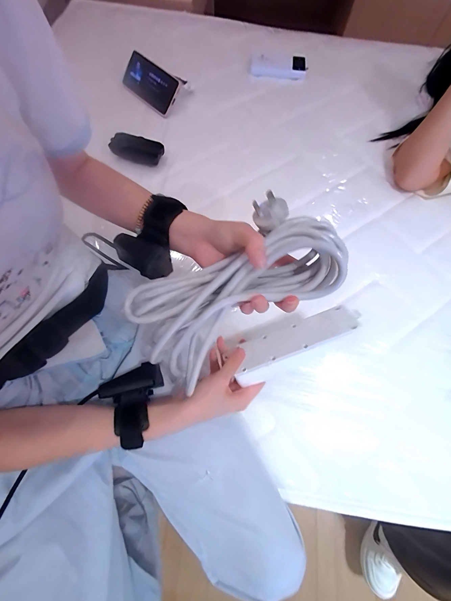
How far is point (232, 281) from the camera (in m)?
0.225
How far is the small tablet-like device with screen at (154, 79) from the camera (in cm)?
63.0
